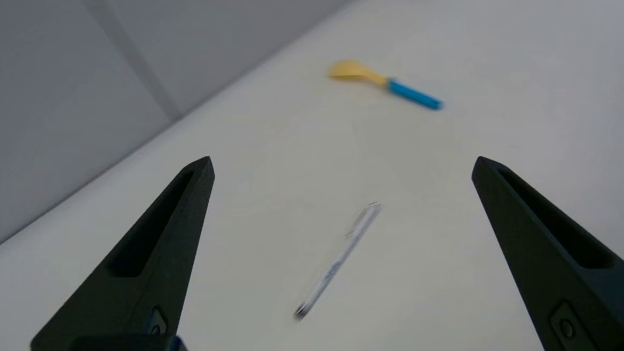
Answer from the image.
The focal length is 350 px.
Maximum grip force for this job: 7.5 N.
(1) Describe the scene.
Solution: Two dark gripper fingers reach in from the left and right edges over a plain white surface. A slim, clear pen-like stick lies between them, and a utensil with a yellow, spoon-like head and a blue handle lies farther back. A grey panel fills the upper left corner.
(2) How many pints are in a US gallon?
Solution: There are 8 US pints in a US gallon.
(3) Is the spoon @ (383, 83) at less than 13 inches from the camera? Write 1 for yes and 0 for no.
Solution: 0
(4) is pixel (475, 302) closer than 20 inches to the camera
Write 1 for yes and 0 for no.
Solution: 1
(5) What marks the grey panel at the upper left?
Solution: A darker diagonal stripe
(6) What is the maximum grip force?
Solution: The maximum grip force is 7.5 N.
